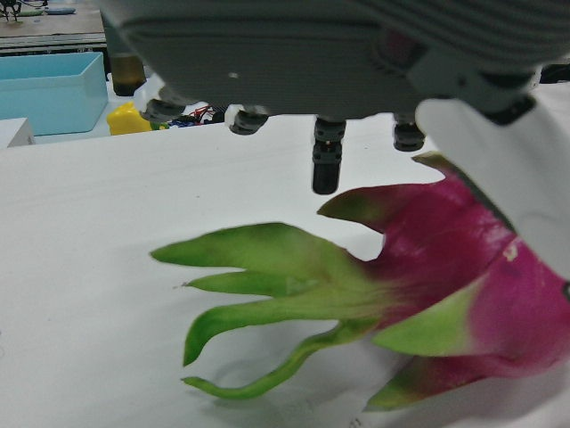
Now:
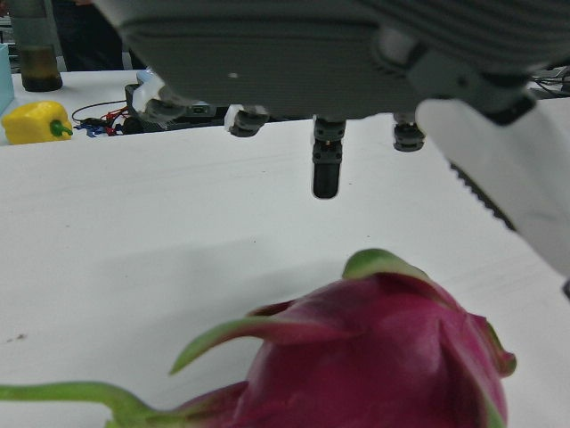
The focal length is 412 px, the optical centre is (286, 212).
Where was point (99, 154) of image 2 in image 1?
[202, 141]
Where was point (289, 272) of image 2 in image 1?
hidden
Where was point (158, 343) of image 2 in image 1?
hidden
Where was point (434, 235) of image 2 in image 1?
hidden
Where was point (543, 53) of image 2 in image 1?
on the gripper
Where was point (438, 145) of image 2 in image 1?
on the gripper
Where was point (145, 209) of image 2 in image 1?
[253, 185]
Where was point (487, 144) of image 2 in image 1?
on the gripper
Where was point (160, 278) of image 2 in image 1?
hidden
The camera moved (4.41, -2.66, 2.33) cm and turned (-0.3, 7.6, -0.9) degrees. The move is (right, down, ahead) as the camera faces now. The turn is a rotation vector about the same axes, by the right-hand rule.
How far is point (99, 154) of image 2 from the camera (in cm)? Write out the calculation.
In image 1: (202, 141)
Lens distortion: small
With the camera's turn undone = (202, 141) rotated by (0.3, -7.6, 0.9) degrees = (144, 134)
Shift in x = 144 − 99 = 45 px
Pixels from centre = 144 − 286 = -142 px
Depth = (focal length × move right − pixels from centre × move ahead) / shift = (412 × 4.41 − (-142) × 2.33) / 45 = (1816.92 − (-330.86)) / 45 = 2147.78 / 45 = 47.7 cm
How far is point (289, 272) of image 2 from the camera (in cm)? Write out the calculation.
In image 1: hidden, so can't triangulate
Depth ≈ 31.9 cm
